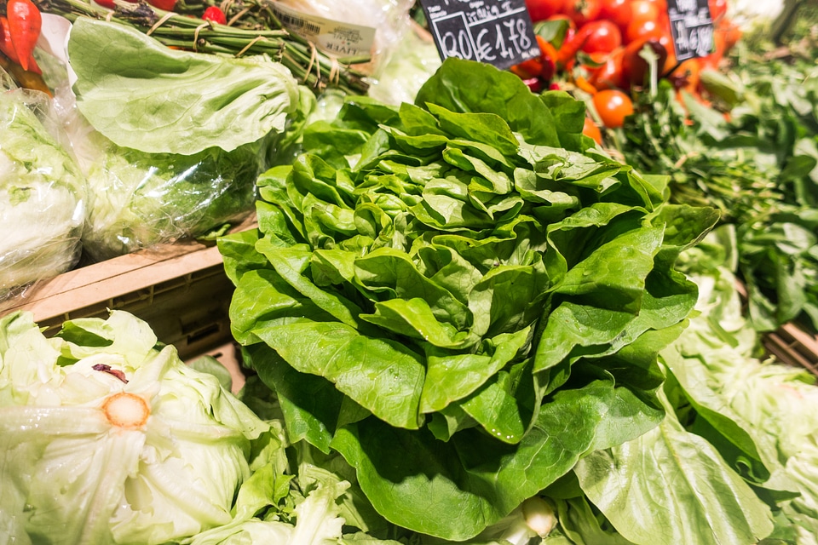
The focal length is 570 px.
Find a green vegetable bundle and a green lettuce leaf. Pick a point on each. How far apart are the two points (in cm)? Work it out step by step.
Green vegetable bundle: pixel (461, 294), depth ≈ 33.7 cm
Green lettuce leaf: pixel (174, 92), depth ≈ 40.3 cm
Offset in the image plane ≈ 24.2 cm
Depth offset = 40.3 - 33.7 = 6.6 cm
Straight-line distance = √(offset in the image plane² + depth offset²) = √(24.2² + 6.6²) = 25.1 cm
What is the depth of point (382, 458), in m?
0.35
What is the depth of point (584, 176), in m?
0.35
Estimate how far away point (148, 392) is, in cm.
31.1
